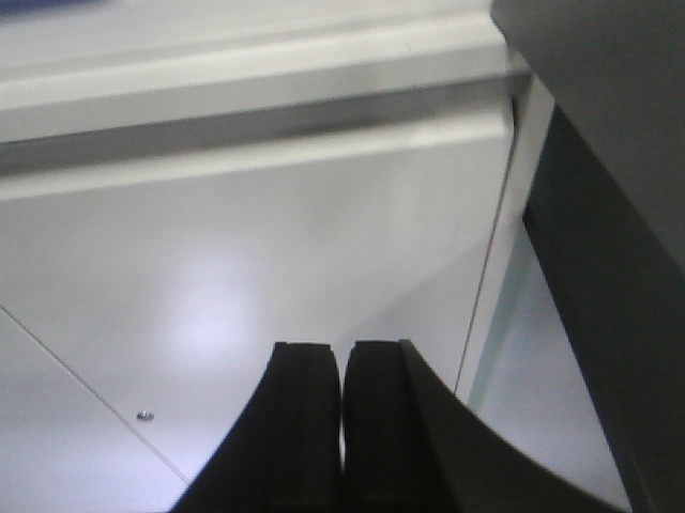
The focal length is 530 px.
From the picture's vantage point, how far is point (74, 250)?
1.290 ft

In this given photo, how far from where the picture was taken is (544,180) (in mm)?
387

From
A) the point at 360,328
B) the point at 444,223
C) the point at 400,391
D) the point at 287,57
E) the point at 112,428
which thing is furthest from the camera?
the point at 112,428

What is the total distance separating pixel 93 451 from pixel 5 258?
42.6 centimetres

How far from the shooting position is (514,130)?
0.376 metres

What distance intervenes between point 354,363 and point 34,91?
0.987 ft

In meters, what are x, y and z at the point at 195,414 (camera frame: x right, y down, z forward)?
(-0.185, 0.221, 0.667)

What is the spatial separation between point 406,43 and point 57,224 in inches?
10.50

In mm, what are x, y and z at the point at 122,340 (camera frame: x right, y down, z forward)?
(-208, 96, 502)

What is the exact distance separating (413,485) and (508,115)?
0.334m

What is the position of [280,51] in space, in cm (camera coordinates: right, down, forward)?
(-3.8, -11.5, 32.4)

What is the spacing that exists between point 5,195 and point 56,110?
3.14 inches

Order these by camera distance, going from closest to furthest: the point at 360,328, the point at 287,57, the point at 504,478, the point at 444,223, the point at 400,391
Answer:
the point at 504,478 < the point at 400,391 < the point at 287,57 < the point at 444,223 < the point at 360,328

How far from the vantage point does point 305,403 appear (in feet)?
0.297

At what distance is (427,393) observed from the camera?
0.091 m

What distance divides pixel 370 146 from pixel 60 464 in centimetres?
64.5

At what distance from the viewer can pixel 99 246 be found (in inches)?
15.53

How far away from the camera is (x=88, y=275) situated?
1.367 ft

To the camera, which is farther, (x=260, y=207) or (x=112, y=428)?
(x=112, y=428)

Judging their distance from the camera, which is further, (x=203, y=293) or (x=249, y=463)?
(x=203, y=293)

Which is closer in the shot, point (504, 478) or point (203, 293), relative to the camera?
point (504, 478)

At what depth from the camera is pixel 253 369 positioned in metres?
0.587

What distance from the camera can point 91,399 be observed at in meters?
0.602
